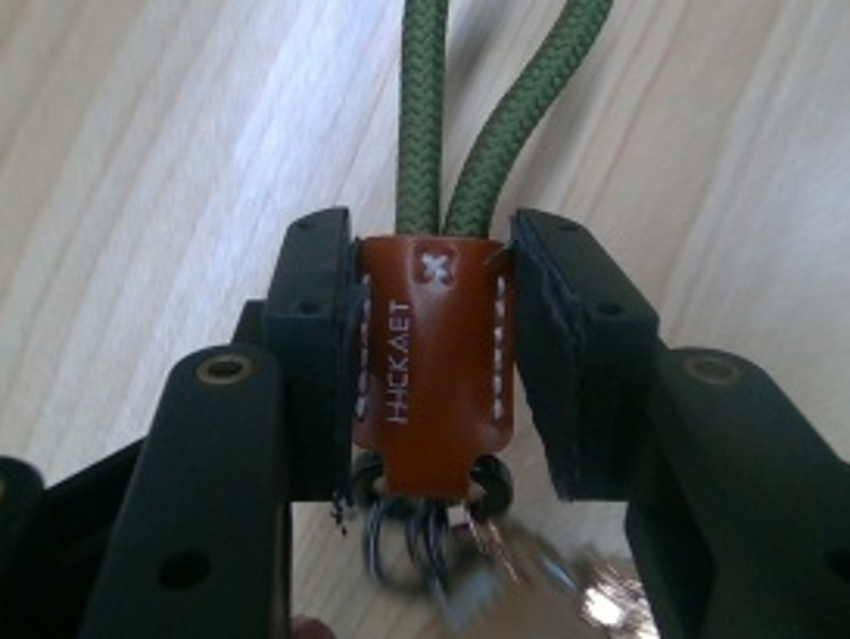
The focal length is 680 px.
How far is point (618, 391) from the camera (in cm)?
7.7
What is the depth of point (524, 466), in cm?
12.6
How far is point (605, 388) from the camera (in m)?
0.077
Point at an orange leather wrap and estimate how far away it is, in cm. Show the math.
Pixel: (431, 413)
Endpoints: (432, 238), (432, 497)
Apparent size = 497 - 238 = 259 px
True size ≈ 3.4 cm
Depth = focal length × true size / apparent size = 680 × 3.4 / 259 = 8.9 cm
